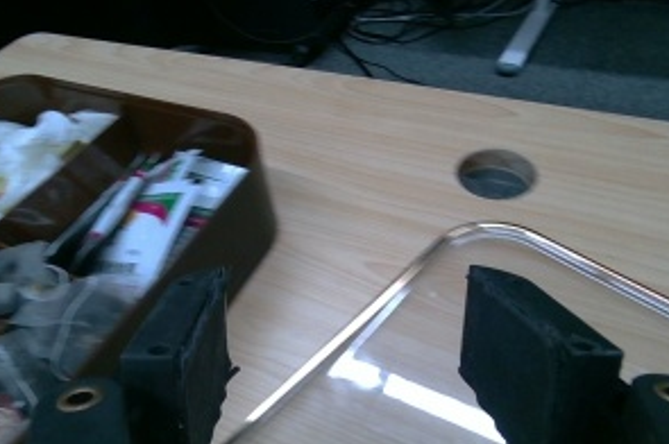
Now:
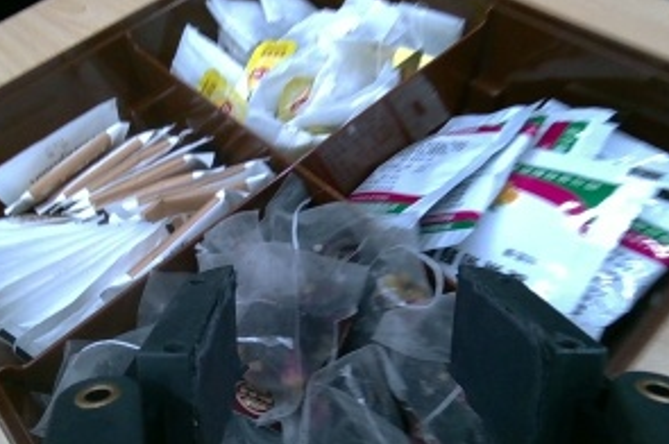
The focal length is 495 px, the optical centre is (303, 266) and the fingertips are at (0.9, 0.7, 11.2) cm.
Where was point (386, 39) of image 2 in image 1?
[65, 138]
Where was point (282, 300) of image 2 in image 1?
out of view
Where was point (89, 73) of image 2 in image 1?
out of view
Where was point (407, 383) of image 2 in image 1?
[40, 344]
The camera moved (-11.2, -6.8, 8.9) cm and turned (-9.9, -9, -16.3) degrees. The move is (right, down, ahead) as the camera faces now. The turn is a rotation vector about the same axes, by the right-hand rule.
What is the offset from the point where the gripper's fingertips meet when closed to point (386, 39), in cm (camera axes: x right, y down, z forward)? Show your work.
In image 1: (65, 138)
Lens distortion: small
With the camera's turn undone = (65, 138) rotated by (9.9, 9, 16.3) degrees = (198, -1)
Shift in x = 198 − 386 = -188 px
Pixels from centre = 198 − 303 = -105 px
Depth = (focal length × move right − pixels from centre × move ahead) / shift = (495 × (-11.2) − (-105) × 8.9) / (-188) = (-5544 − (-934.5)) / (-188) = -4609.5 / (-188) = 24.5 cm
Right of the camera = (x − centre x) × depth / focal length = (386 − 303) × 24.5 / 495 = 4.1 cm
Down from the camera = (y − centre y) × depth / focal length = (39 − 266) × 24.5 / 495 = -11.2 cm
Offset = (right, down, depth) − fingertips = (4.1, -11.2, 24.5) − (0.9, 0.7, 11.2) = (3.2, -11.9, 13.3) cm
Would closing now pinch that exact spot? no
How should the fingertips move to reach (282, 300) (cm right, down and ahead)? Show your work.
In image 1: out of view, so can't triangulate
Depth by eye ≈ 16.1 cm
Right of the camera = (x − centre x) × depth / focal length = (282 − 303) × 16.1 / 495 = -0.7 cm
Down from the camera = (y − centre y) × depth / focal length = (300 − 266) × 16.1 / 495 = 1.1 cm
Offset = (right, down, depth) − fingertips = (-0.7, 1.1, 16.1) − (0.9, 0.7, 11.2) = (-1.6, 0.4, 4.9) cm
Would closing now pinch that exact spot? no
